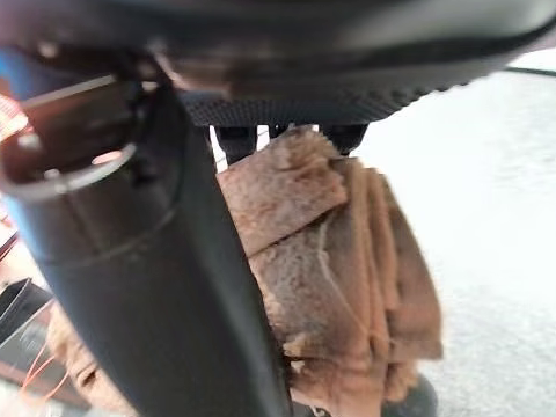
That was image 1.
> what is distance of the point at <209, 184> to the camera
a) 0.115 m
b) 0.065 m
b)
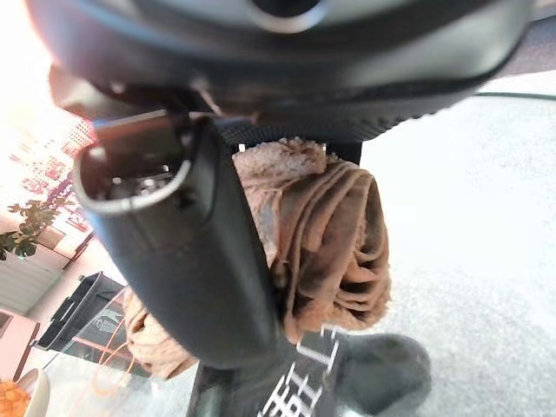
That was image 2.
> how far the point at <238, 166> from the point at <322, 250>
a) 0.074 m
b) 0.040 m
b)
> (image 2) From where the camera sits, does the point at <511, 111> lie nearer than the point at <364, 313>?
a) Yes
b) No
b)
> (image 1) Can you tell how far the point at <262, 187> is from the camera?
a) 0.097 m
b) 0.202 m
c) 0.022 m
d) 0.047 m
a)
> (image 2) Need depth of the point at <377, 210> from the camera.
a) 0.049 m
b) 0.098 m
b)
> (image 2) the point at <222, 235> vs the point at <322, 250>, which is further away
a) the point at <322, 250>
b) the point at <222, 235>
a)
